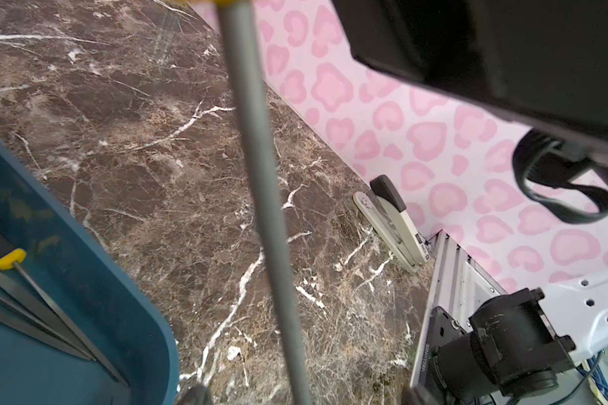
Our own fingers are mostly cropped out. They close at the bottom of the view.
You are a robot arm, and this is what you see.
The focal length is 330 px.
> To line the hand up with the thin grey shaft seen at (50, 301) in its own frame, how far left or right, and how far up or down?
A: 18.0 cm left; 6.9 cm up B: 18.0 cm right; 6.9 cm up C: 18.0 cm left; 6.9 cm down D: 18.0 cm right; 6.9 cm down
C
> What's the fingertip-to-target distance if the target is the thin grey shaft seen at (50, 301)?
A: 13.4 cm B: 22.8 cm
B
